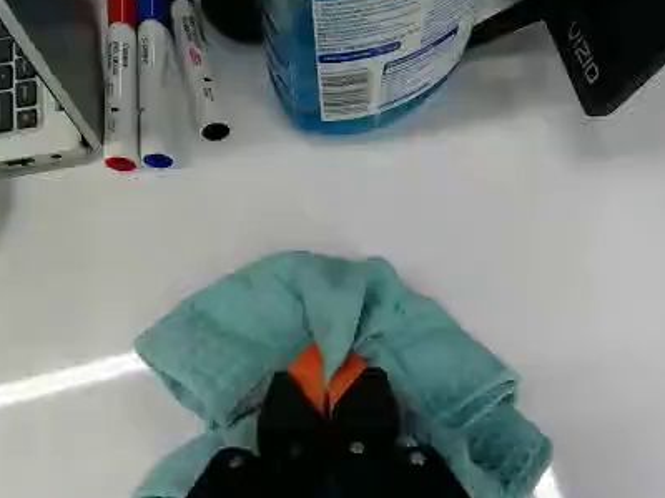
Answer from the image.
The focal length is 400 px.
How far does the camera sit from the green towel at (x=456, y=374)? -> 177 mm
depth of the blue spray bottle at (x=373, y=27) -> 176 mm
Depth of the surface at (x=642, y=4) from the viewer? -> 171 mm
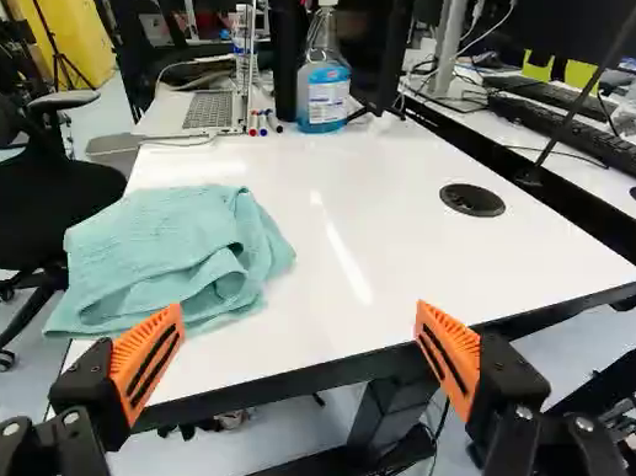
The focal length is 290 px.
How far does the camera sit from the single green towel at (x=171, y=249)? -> 282 mm
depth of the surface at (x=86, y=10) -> 3686 mm
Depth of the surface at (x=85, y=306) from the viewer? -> 239 mm
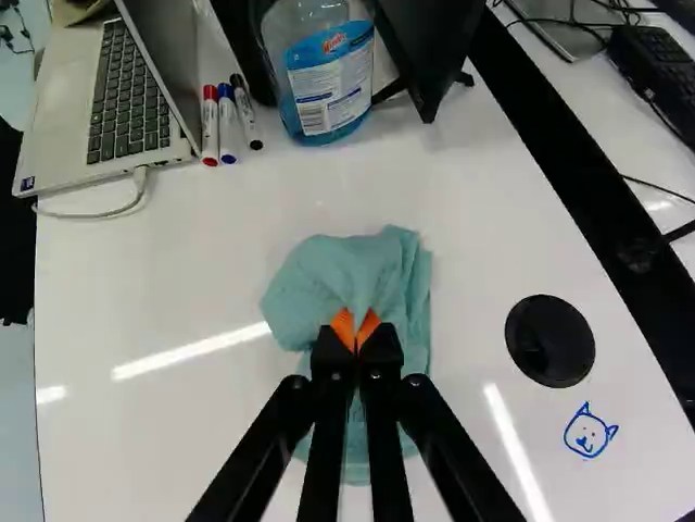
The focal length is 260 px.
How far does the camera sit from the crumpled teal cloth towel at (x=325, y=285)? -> 195 mm
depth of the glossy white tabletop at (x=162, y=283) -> 277 mm
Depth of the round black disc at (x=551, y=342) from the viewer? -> 259 mm
